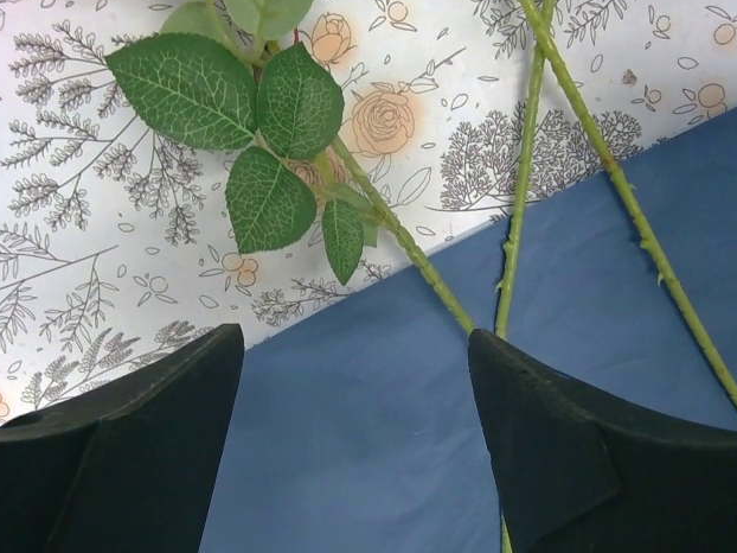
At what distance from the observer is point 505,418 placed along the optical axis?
11.2 centimetres

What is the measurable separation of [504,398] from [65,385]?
0.214 m

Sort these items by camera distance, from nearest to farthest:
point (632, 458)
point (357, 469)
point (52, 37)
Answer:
point (632, 458)
point (52, 37)
point (357, 469)

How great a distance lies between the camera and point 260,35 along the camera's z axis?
149mm

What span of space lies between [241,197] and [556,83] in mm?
143

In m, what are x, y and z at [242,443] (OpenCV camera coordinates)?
(-0.063, 0.083, 0.228)

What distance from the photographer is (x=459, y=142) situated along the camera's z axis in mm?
203

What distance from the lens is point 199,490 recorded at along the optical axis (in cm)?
11.0

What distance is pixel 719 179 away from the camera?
206mm

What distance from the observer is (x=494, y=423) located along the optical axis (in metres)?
0.121

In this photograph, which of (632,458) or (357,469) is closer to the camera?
(632,458)

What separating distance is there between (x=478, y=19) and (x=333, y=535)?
253mm

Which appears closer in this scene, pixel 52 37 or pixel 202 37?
pixel 202 37

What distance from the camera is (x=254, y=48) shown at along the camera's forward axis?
0.492 ft

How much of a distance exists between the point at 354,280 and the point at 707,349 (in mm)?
170

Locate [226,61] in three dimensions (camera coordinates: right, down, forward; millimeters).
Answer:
(-46, -69, 149)

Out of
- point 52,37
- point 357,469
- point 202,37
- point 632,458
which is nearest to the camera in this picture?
point 632,458

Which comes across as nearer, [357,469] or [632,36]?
[632,36]

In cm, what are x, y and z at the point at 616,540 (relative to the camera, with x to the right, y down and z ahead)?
(3.7, 3.9, 6.9)

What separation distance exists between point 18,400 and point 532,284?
10.11 inches

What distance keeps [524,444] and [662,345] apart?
0.538ft

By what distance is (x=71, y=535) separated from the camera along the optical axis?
0.064 metres

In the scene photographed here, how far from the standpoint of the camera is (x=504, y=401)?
113 millimetres
